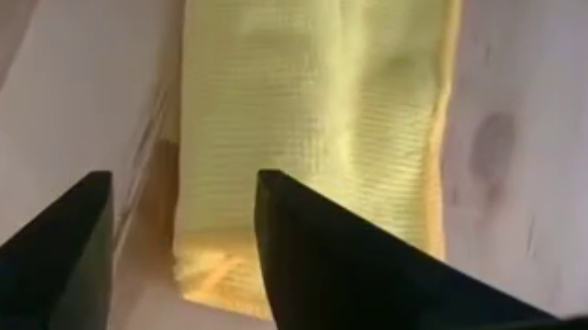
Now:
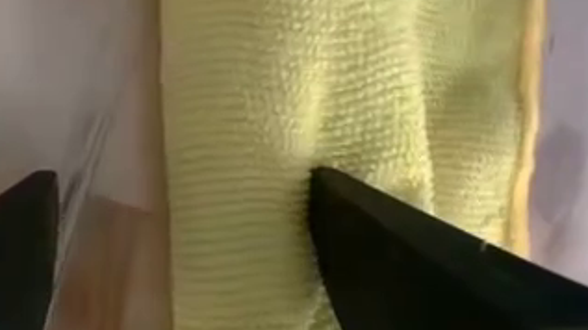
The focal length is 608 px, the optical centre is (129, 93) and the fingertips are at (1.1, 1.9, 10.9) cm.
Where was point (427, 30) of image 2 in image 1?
[372, 18]
